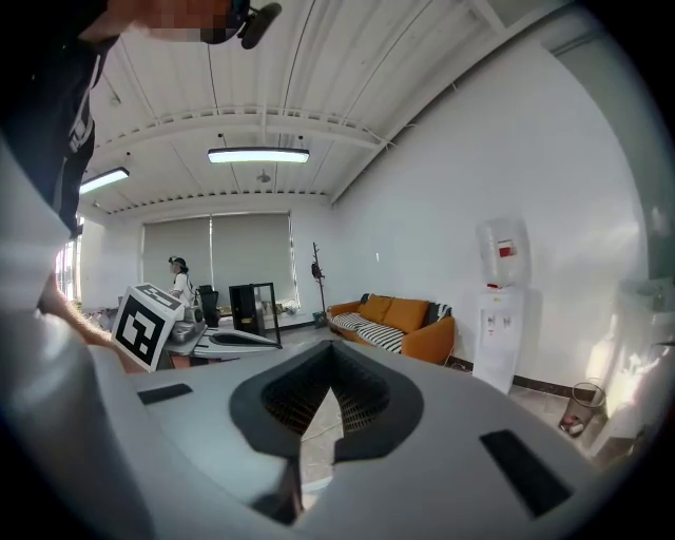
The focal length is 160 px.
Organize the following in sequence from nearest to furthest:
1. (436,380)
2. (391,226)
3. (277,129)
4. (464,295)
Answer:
(436,380) → (464,295) → (277,129) → (391,226)

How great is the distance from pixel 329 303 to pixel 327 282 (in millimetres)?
474

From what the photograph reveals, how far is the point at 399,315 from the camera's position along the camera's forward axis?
1.714m

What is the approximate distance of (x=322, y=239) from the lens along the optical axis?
3583 millimetres

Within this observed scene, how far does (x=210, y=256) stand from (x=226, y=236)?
540mm

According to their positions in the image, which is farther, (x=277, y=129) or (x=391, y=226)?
(x=391, y=226)

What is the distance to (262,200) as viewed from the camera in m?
3.139

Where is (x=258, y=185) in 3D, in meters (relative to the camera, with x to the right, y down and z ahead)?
(-1.483, -1.561, 2.734)

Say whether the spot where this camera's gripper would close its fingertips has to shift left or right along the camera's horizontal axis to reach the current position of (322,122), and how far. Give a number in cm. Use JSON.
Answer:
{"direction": "left", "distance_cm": 14.9}

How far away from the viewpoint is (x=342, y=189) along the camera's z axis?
3010 mm

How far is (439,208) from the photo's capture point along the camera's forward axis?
140.2 cm

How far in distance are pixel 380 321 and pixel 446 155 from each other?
2007 mm

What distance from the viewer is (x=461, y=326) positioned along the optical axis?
1.251 metres

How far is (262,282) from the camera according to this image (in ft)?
10.441

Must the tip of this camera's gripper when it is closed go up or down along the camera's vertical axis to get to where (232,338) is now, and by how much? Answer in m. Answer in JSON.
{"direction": "down", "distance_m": 0.049}

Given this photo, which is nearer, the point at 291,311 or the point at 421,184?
the point at 421,184

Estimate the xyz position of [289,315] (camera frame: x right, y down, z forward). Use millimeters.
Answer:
(-957, 1063, 3178)

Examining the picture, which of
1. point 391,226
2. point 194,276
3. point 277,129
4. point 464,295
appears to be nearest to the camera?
point 464,295

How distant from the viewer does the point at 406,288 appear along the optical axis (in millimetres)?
1918

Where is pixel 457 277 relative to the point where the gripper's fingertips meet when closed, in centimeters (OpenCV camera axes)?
(117.1, 6.8, 119.3)

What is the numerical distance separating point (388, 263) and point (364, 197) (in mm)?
1216

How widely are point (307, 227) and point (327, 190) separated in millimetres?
949

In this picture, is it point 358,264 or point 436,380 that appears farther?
point 358,264

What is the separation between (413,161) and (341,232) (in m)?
2.129

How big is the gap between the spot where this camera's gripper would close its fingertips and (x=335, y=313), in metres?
2.625

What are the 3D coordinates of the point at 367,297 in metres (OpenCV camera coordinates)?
(0.558, 0.565, 2.679)

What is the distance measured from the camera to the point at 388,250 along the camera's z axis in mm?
2177
